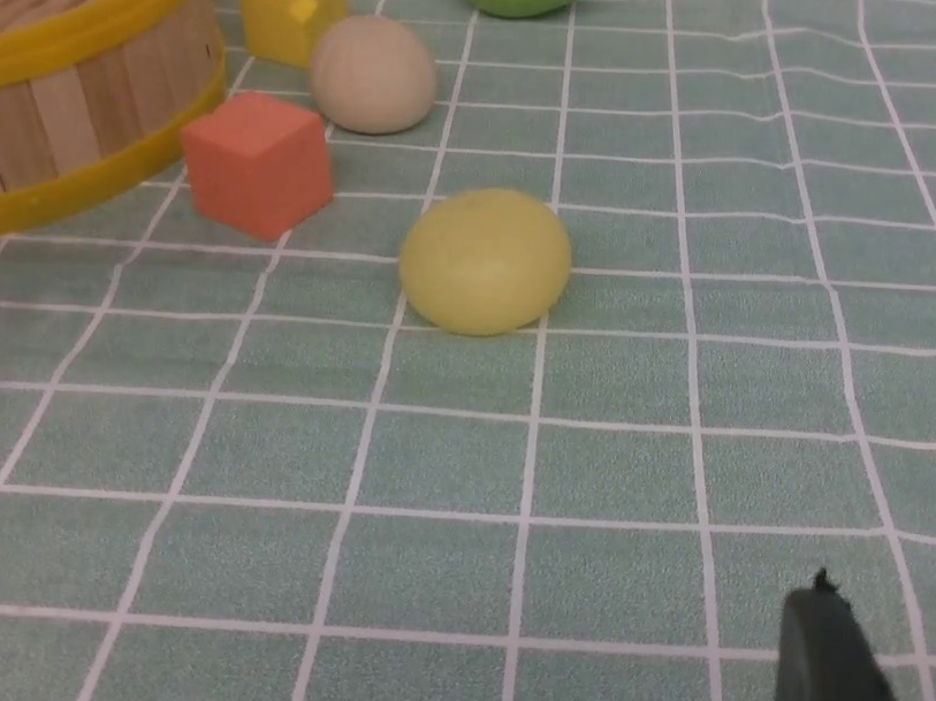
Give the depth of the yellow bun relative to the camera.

0.30 metres

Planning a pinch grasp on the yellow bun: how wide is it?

0.05 metres

